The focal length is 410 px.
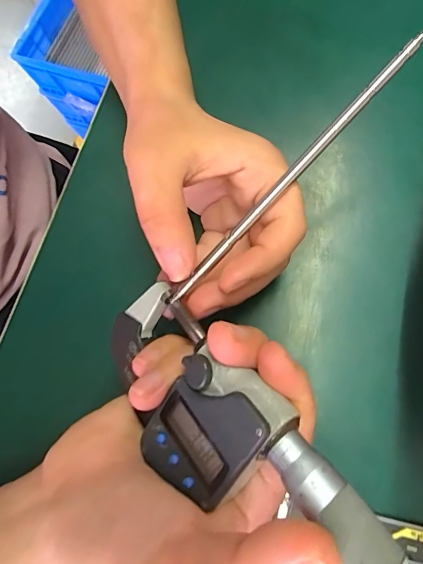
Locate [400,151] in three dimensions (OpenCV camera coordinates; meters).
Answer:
(0.132, -0.091, 0.251)

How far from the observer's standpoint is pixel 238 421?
147mm

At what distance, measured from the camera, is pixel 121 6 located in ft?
0.739

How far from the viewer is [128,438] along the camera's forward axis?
186mm

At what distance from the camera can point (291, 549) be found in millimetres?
123

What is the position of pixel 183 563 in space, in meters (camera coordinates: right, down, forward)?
(-0.005, 0.081, 0.136)

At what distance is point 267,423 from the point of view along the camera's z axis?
0.141 meters

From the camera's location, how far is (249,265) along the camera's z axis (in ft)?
0.562

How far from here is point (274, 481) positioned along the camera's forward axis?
0.537ft

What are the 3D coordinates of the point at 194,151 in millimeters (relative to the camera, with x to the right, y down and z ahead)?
(-5, -60, 179)

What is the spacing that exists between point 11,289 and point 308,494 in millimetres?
276

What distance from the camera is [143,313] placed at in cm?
19.7

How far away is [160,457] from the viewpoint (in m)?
0.173
